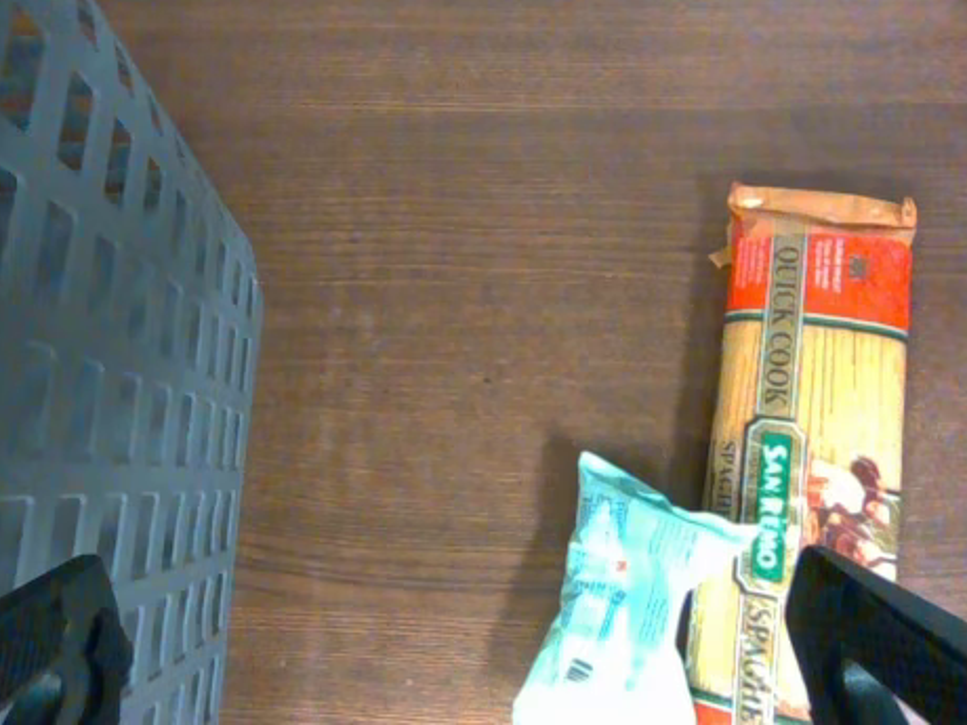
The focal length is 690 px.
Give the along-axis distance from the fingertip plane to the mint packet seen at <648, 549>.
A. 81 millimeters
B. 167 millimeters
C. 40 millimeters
B.
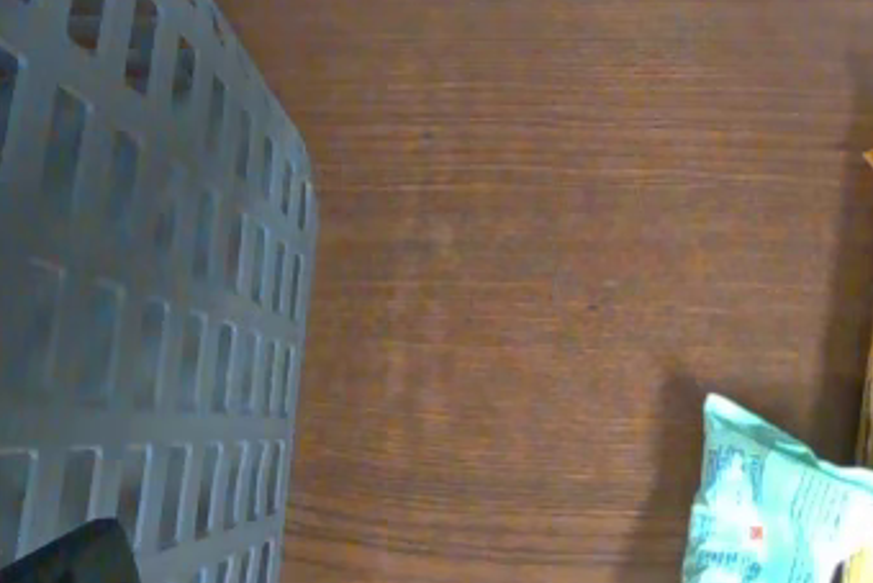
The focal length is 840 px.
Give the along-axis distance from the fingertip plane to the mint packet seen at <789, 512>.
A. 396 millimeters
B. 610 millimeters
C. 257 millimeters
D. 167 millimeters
D.
